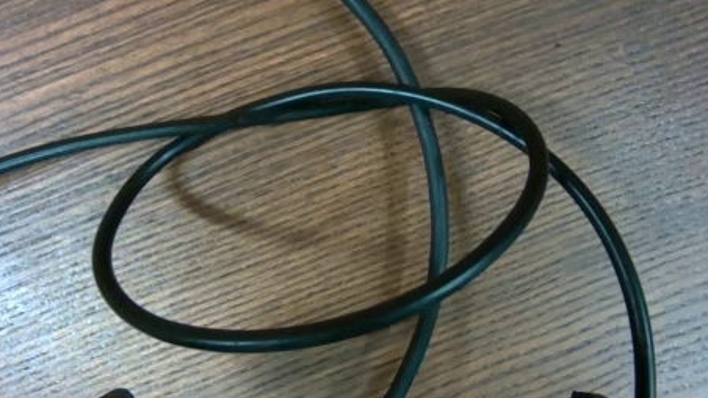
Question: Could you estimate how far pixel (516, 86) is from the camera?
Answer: Approx. 126 millimeters

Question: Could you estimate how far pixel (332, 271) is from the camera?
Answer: Approx. 126 millimeters

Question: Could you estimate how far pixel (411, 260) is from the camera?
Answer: Approx. 126 millimeters

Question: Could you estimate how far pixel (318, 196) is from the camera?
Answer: Approx. 125 millimeters

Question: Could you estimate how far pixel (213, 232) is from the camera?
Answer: Approx. 125 millimeters

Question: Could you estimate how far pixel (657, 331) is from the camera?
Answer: Approx. 129 millimeters

